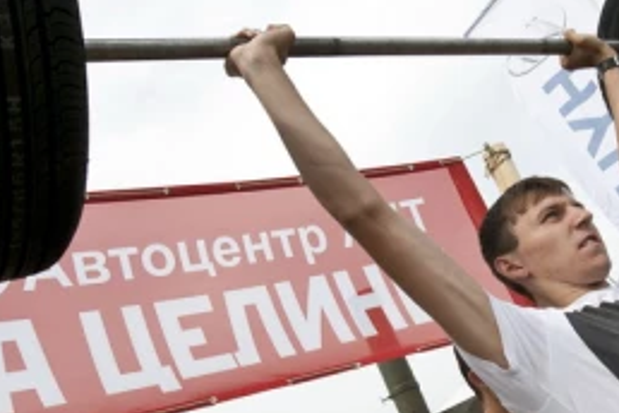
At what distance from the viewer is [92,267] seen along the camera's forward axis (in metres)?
5.27

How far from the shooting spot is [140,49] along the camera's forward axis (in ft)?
6.82

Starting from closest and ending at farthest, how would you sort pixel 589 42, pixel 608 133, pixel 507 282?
pixel 507 282 < pixel 589 42 < pixel 608 133

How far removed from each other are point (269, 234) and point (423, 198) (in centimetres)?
115

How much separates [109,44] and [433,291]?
87cm

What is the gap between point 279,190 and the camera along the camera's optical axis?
595 cm

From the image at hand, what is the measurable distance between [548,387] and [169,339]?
3815mm

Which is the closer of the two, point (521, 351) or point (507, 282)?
point (521, 351)

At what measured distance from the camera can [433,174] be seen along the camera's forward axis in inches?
255

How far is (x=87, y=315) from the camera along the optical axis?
16.8 feet

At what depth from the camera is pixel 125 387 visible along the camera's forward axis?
5.02 meters

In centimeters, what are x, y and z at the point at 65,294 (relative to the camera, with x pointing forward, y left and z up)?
(514, 123, -45)

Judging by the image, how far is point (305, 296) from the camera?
564 cm

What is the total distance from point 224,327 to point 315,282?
65 centimetres

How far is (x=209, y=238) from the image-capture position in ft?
18.5

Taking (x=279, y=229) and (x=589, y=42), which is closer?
(x=589, y=42)

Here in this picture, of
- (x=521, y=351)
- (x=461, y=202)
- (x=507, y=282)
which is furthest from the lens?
(x=461, y=202)

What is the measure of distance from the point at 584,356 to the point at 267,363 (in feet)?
12.7

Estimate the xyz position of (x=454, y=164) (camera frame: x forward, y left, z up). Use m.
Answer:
(6.55, -0.99, 0.28)

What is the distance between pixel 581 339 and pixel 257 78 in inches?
31.6

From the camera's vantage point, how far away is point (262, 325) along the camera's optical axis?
547 centimetres

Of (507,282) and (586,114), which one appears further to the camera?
(586,114)

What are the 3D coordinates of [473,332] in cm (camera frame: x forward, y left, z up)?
(159, -27, -21)
